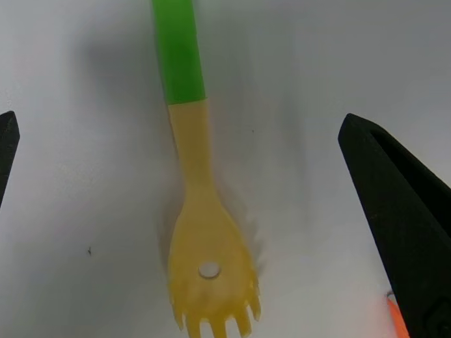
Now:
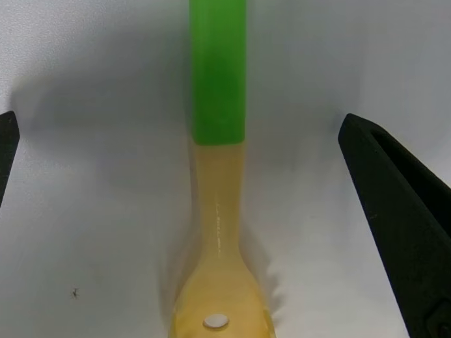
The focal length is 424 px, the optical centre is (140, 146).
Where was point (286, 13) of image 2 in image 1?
[226, 1]
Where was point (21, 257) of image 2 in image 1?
[42, 218]
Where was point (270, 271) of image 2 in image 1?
[248, 218]
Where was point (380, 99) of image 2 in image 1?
[312, 61]
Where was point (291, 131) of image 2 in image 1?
[245, 93]
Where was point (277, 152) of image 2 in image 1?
[237, 111]
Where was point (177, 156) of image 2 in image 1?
[159, 120]
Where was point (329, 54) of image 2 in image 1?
[265, 29]
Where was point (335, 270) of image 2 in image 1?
[304, 213]
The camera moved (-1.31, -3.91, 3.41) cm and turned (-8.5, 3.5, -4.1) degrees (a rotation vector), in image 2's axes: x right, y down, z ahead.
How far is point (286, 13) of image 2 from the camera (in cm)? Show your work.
Match in image 1: (226, 1)
Lens distortion: small
Corrected for the turn = (226, 1) rotated by (8.5, -3.5, 4.1) degrees = (217, -65)
Disparity in y = -65 − 13 = -78 px
Pixels from centre = -65 − 146 = -211 px
Depth = (focal length × move down − pixels from centre × move ahead) / disparity = (424 × (-3.91) − (-211) × 3.41) / (-78) = (-1657.84 − (-719.51)) / (-78) = -938.33 / (-78) = 12.0 cm
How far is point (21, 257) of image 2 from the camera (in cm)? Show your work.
Match in image 1: (42, 218)
Lens distortion: small
Corrected for the turn = (42, 218) rotated by (8.5, -3.5, 4.1) degrees = (13, 147)
Disparity in y = 147 − 257 = -110 px
Pixels from centre = 147 − 146 = 1 px
Depth = (focal length × move down − pixels from centre × move ahead) / disparity = (424 × (-3.91) − 1 × 3.41) / (-110) = (-1657.84 − 3.41) / (-110) = -1661.25 / (-110) = 15.1 cm
